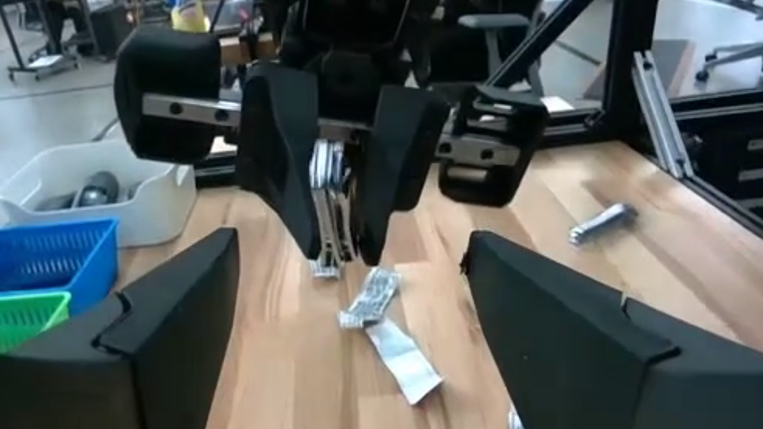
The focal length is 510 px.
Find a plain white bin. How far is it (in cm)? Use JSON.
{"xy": [154, 215], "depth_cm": 54.0}
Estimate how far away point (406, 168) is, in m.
0.20
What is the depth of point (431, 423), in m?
0.32
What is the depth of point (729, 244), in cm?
43.1
